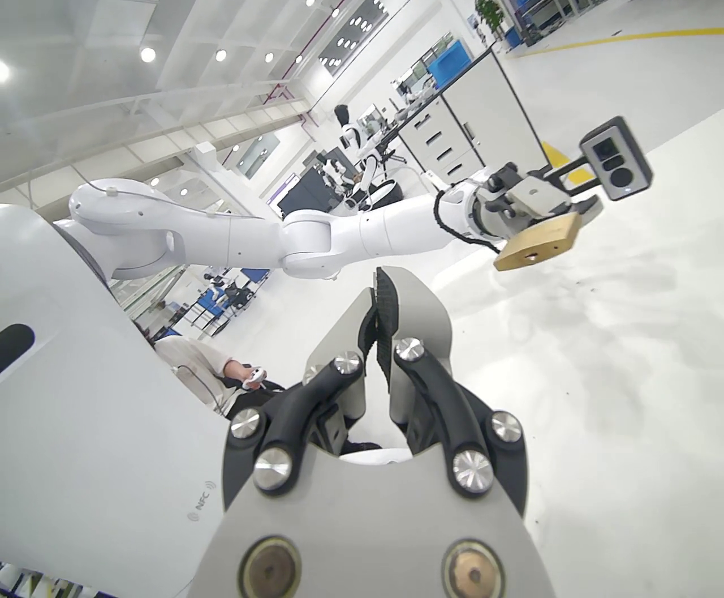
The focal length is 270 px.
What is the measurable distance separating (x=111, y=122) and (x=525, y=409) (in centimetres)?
517.9

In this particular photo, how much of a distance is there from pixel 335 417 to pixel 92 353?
30.2cm

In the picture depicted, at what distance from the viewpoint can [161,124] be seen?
3985 mm

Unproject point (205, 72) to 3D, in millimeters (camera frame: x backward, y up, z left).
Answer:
(-3967, 3258, 2462)

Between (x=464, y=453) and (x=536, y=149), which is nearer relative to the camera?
(x=464, y=453)

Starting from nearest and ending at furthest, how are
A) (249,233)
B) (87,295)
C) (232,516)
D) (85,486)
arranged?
1. (232,516)
2. (85,486)
3. (87,295)
4. (249,233)

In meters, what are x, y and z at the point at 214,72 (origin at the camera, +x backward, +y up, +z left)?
(-4.096, 3.362, 2.389)

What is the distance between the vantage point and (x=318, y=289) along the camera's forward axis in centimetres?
385.3

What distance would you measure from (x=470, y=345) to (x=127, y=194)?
1.756 ft

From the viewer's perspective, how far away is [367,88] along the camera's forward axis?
17.816ft

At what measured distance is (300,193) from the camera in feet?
13.459

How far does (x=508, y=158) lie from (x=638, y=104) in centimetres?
92.9

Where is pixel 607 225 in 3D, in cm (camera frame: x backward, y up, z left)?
(-38.2, 8.5, -35.6)

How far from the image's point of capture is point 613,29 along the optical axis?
270.0cm

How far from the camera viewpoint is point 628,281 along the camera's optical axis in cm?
30.6

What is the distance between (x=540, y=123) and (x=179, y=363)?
11.165 ft

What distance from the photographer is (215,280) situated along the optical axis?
17.432 ft

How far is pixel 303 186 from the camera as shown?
4052 millimetres

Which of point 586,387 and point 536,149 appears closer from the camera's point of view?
point 586,387

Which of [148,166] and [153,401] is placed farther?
[148,166]

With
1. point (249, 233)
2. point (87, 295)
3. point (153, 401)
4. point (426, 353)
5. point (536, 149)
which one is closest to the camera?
point (426, 353)

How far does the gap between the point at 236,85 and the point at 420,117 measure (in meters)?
4.703

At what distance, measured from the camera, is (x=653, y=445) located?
197 millimetres
